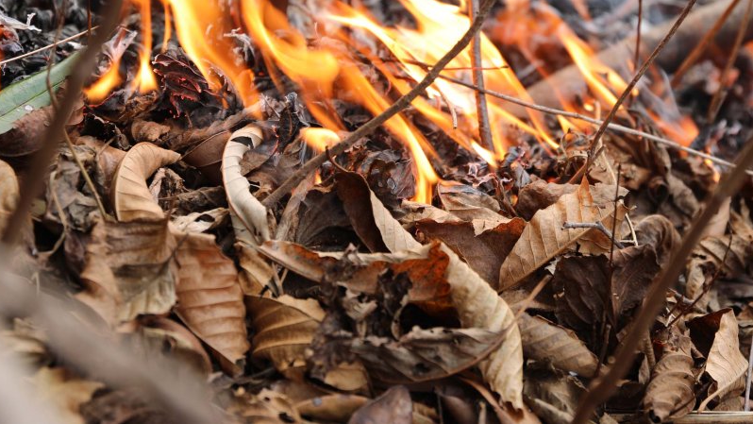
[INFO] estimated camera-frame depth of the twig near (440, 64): 55.8 cm
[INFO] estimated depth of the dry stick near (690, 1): 65.6 cm
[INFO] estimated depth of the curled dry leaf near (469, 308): 56.0 cm
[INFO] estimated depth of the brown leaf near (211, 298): 55.4 cm
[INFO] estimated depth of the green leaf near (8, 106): 61.3 cm
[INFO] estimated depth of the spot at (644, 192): 78.1 cm
